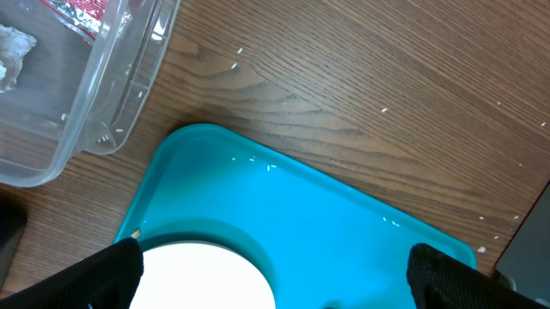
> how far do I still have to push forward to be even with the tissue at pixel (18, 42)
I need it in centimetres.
16.4 cm
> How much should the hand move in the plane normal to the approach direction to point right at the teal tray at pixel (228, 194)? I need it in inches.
1.9 in left; 3.5 in down
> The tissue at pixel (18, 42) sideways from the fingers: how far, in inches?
8.0 in left
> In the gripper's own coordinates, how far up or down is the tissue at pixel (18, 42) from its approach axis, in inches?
2.2 in up
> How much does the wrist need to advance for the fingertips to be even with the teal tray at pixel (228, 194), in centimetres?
16.9 cm
